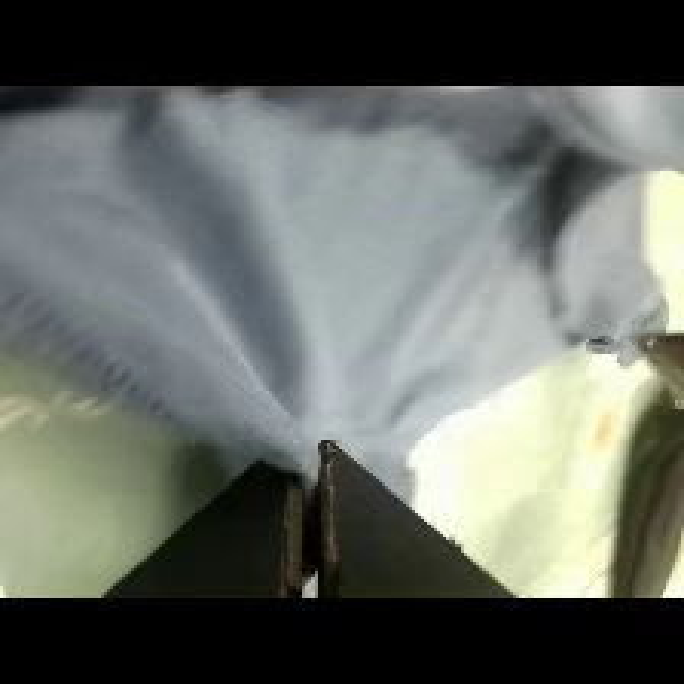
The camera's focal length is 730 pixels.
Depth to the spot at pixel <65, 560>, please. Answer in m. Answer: Relative to the camera, the spot at pixel <65, 560> sits at a depth of 0.220m.
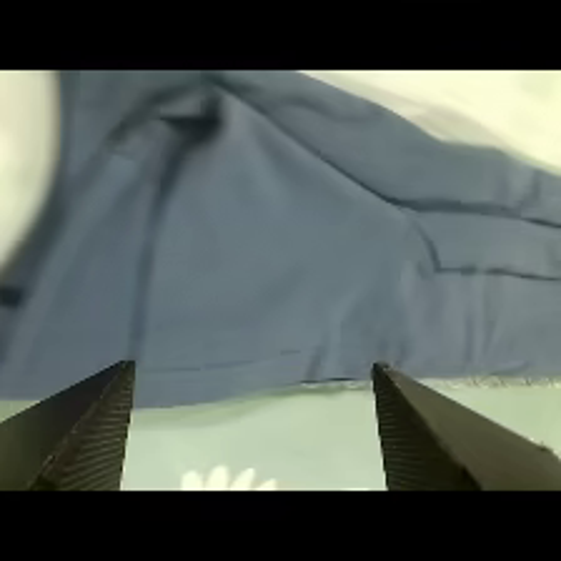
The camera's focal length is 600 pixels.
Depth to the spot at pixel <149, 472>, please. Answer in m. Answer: Relative to the camera, the spot at pixel <149, 472> sits at a depth of 0.338m.
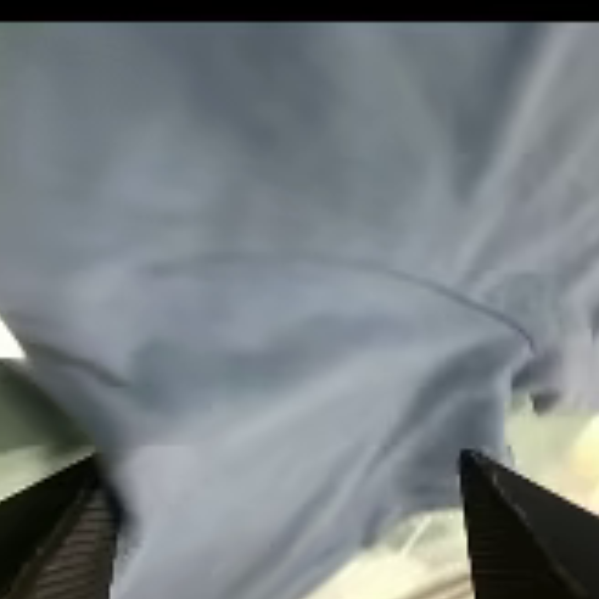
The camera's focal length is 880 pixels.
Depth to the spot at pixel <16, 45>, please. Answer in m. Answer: Relative to the camera, the spot at pixel <16, 45> sits at a depth of 0.115m.
